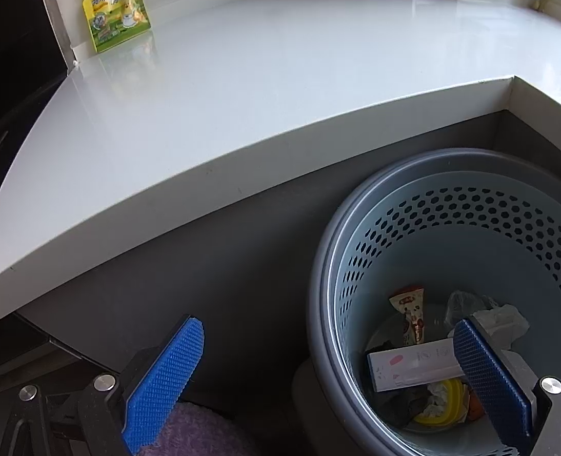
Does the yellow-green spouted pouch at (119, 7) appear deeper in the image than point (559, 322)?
Yes
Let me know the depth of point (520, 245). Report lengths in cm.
The depth is 25.4 cm.
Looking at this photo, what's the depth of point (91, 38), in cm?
I'd say 47.7 cm.
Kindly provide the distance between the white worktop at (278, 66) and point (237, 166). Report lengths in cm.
They're about 11.7 cm apart.
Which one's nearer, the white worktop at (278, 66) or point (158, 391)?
Point (158, 391) is closest.
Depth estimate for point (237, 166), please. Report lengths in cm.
It's 17.6 cm away.
